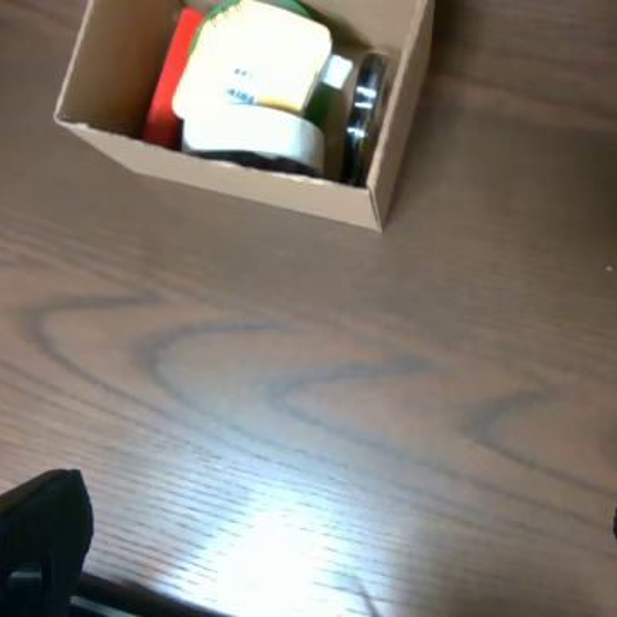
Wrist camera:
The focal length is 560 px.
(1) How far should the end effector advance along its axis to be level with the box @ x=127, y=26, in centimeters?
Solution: Close to 31.8 cm.
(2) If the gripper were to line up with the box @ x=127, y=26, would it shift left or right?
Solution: Left, I think.
